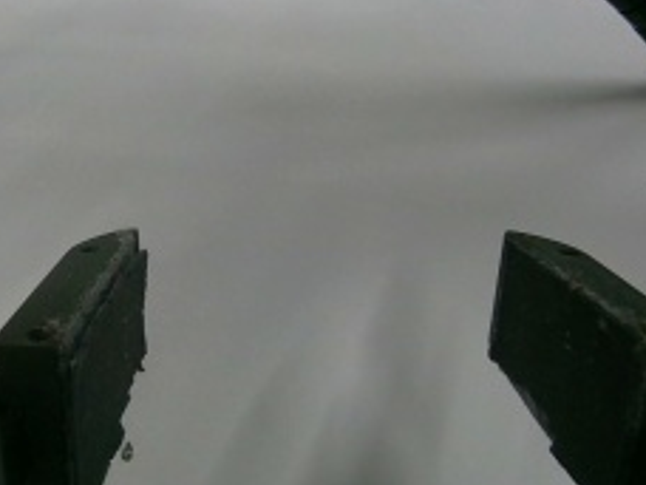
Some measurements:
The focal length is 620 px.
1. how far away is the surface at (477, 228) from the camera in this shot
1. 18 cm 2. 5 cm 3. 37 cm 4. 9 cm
1
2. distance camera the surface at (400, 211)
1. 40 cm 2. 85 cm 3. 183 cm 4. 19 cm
4
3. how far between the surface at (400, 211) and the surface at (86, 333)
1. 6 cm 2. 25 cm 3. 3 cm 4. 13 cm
4
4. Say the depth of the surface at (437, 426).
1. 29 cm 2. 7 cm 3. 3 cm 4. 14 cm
4
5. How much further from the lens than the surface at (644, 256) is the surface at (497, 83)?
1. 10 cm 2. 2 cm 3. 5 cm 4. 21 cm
3
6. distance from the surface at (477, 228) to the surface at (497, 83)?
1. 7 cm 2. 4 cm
1
